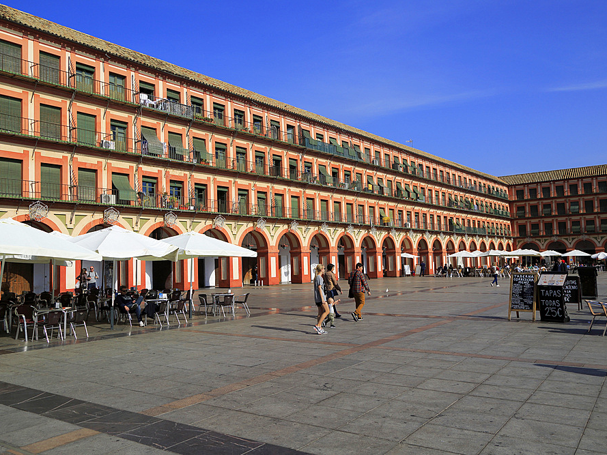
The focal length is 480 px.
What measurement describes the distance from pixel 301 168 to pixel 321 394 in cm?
3361

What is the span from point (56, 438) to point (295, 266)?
33.9 meters

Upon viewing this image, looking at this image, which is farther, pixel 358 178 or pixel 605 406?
pixel 358 178

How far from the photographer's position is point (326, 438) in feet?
14.7

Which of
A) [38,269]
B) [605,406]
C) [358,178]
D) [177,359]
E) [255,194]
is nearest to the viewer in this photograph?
[605,406]

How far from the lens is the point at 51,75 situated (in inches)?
952

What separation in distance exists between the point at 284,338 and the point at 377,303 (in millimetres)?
9099

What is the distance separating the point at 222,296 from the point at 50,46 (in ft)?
55.9

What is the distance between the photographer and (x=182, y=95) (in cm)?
3063

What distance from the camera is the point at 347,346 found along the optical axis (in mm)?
9326

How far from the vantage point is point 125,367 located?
7817mm

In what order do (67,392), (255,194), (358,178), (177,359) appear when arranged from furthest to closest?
(358,178) → (255,194) → (177,359) → (67,392)

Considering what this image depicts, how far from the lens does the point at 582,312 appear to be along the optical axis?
14600 mm

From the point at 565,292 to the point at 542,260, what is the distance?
66151 mm

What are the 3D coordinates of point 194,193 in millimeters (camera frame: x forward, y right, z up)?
(30498, -6934, 2165)

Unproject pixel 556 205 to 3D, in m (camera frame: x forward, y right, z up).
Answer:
(74.53, 38.36, 3.31)

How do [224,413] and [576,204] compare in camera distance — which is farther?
[576,204]

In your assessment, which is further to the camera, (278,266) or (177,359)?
(278,266)

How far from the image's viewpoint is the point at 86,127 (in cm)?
2559

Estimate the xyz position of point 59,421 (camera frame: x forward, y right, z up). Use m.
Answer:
(5.09, -2.61, -2.07)

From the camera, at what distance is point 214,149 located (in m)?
32.3

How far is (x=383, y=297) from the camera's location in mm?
21723

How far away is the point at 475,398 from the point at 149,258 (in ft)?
37.9
